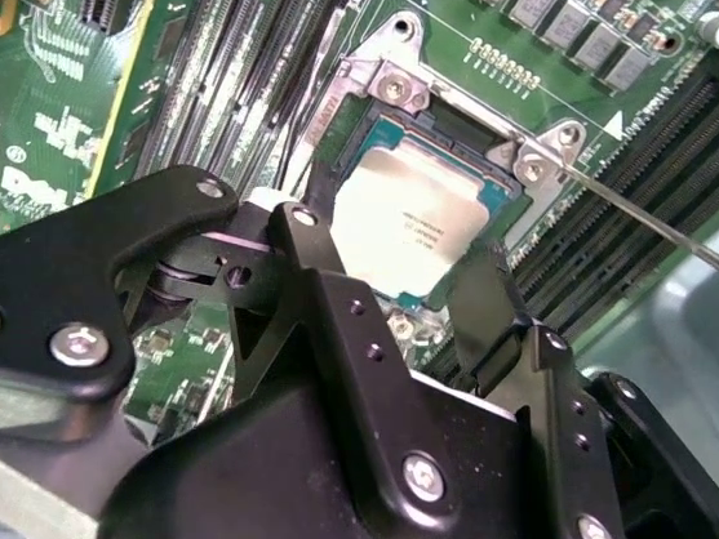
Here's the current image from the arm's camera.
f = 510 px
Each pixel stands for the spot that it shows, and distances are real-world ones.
1. How far apart, point to point, are pixel (292,386) and pixel (675,225)?
5.5 inches or so.
2. How far apart, point to point, are pixel (158,50) and pixel (430,362)?
5.5 inches or so.
3. How far apart, point to point, are pixel (187,196) and pixel (661,350)?
6.1 inches or so.
